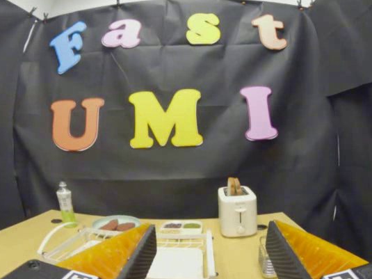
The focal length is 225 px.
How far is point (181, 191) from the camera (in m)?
1.007
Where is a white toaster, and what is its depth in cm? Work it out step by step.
Position in the image: (237, 211)
Edges: (218, 212), (256, 210)
Apparent size = √((256 - 218)² + (212 - 210)²) = 38 px
Real size ≈ 12.2 cm
Depth = focal length · real size / apparent size = 225 · 12.2 / 38 = 72.2 cm
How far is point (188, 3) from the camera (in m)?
1.113
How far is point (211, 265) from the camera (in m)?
0.360
